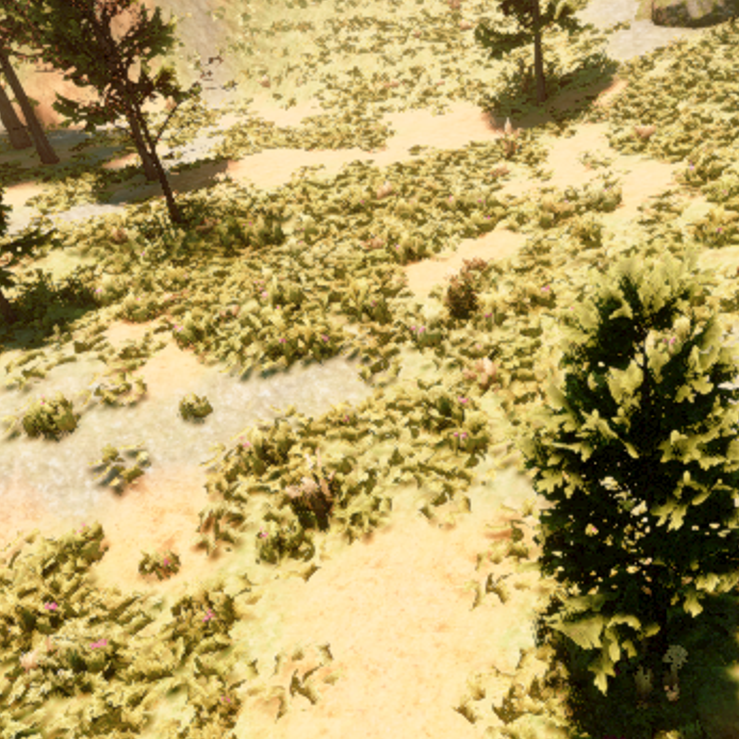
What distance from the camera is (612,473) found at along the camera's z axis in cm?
449

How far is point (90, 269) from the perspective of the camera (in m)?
14.0

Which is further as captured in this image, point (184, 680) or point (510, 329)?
point (510, 329)

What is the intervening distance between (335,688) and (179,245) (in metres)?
9.99

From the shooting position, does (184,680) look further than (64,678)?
No

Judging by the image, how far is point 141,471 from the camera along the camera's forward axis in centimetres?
963

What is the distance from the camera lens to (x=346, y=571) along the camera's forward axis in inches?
301

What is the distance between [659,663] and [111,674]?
17.8 feet

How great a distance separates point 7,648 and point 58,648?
71cm

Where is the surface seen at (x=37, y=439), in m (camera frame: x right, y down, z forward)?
(-4.46, 1.04, 10.34)

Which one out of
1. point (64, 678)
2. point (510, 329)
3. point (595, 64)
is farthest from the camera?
point (595, 64)

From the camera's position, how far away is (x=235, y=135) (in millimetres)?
21712

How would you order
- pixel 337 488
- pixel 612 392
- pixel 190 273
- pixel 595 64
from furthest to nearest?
pixel 595 64, pixel 190 273, pixel 337 488, pixel 612 392

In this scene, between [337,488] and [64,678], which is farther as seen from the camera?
[337,488]

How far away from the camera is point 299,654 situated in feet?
22.2

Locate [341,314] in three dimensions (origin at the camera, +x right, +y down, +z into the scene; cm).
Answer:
(-35, -84, 1122)

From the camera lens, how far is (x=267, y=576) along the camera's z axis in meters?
7.95

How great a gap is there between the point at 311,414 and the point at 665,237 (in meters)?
5.88

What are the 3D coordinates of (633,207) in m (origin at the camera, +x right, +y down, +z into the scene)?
(4.49, -2.71, 11.15)

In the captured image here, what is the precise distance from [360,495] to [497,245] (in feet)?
18.0

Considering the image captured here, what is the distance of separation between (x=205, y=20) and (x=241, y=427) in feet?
69.4

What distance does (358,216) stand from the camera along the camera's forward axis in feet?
46.5

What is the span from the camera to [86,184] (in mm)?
18585
